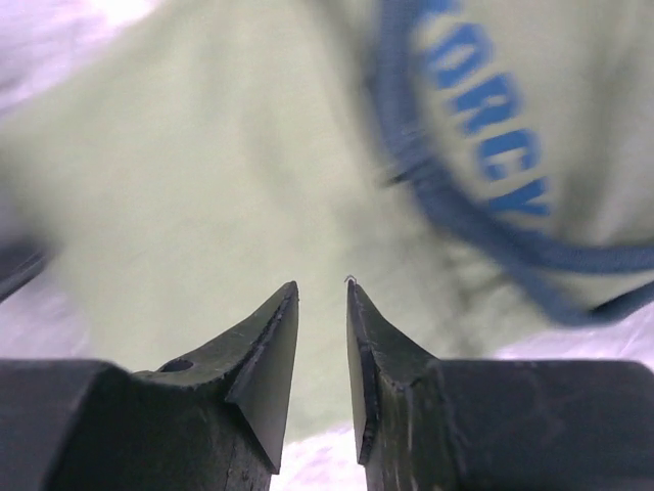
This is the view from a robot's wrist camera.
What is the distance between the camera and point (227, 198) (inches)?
8.7 in

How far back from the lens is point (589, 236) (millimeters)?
192 mm

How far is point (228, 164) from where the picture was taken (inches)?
8.4 in

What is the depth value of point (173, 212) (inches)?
9.0 in

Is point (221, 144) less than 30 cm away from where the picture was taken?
yep

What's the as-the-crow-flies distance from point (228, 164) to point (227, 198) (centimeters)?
1.9 cm

